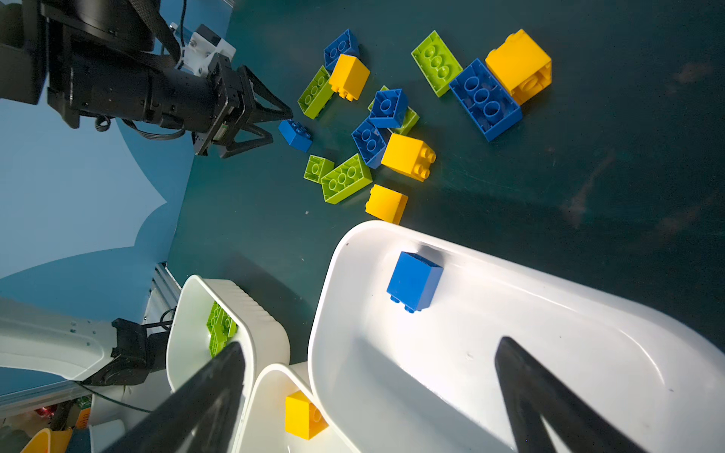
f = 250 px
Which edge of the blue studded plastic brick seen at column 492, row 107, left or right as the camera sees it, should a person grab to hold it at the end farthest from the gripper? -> right
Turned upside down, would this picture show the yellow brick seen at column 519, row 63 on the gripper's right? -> no
